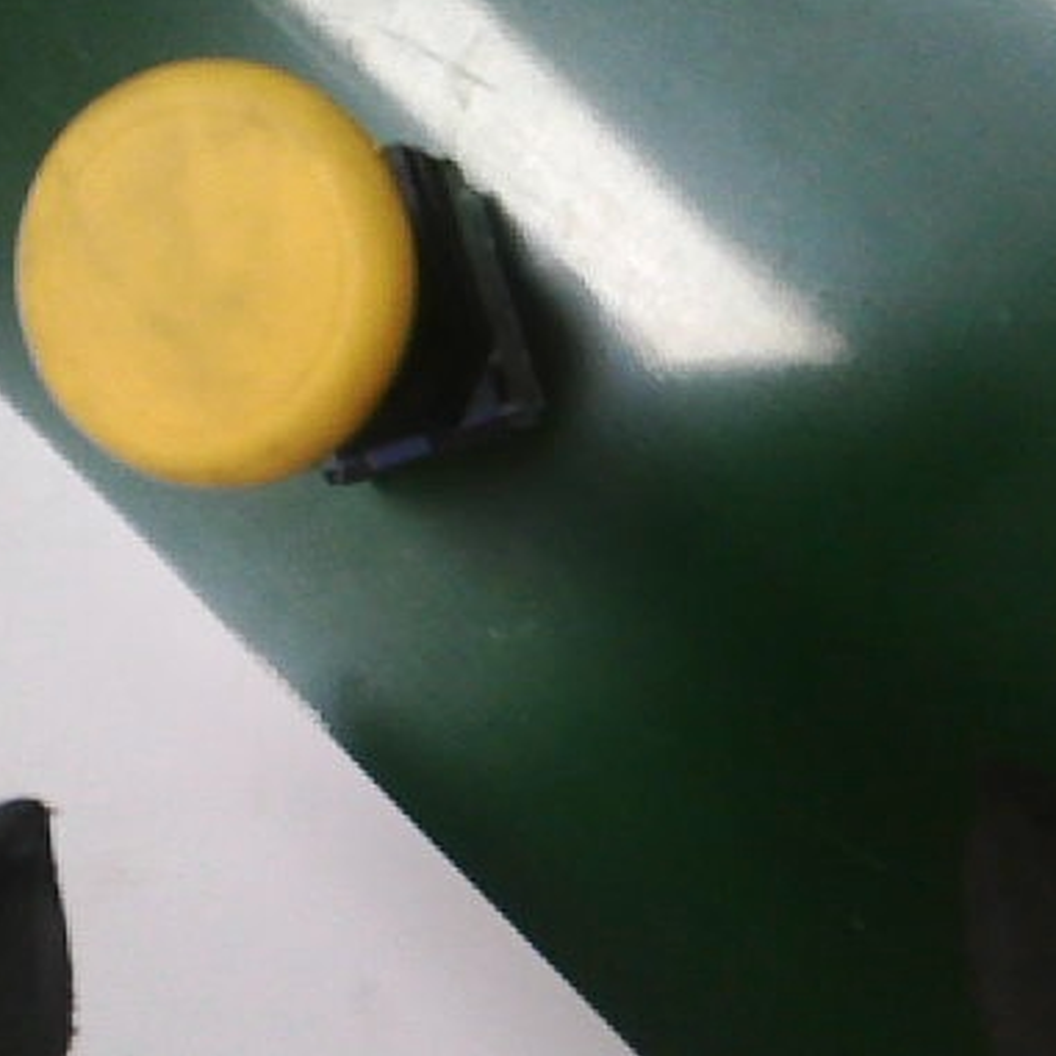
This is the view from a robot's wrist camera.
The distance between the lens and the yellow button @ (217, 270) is 12.6 cm.
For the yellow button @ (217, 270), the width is 3.8 cm.
